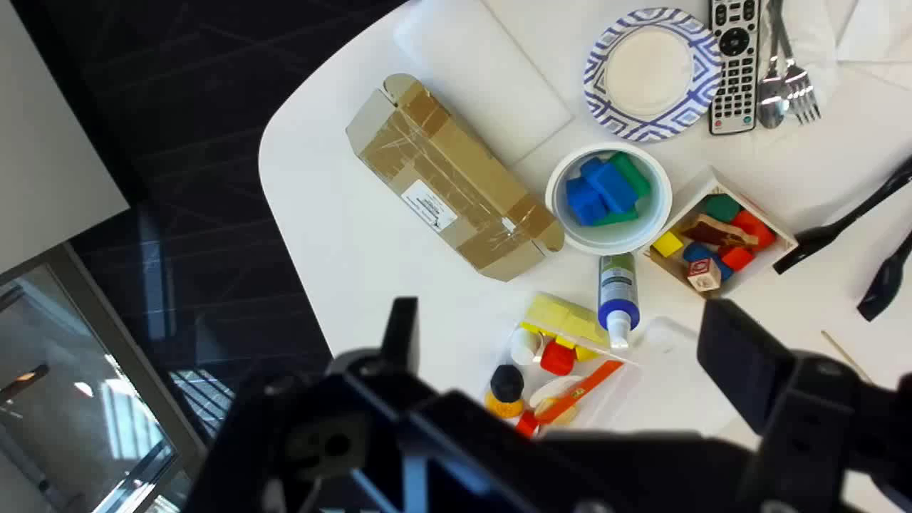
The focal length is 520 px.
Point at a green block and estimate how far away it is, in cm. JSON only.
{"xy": [618, 159], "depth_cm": 65.7}
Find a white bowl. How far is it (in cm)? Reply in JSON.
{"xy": [613, 239], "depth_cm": 69.2}
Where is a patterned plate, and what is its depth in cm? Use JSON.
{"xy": [641, 127], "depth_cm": 64.6}
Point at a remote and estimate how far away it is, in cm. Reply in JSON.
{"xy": [742, 58], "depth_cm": 58.0}
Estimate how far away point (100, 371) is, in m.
2.424
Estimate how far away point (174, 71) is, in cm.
163.1
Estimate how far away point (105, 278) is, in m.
2.209
